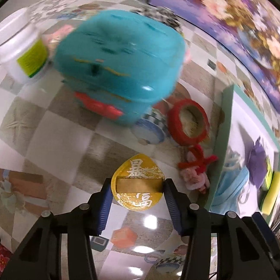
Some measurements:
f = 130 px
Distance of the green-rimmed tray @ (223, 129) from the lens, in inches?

6.1 in

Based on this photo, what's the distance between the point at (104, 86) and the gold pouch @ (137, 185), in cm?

8.2 cm

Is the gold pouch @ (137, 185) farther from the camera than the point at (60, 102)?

No

